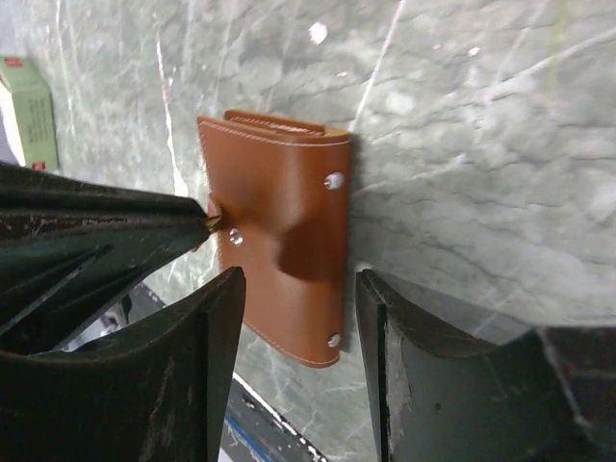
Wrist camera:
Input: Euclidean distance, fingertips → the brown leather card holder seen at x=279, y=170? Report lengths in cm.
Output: Distance is 4.1 cm.
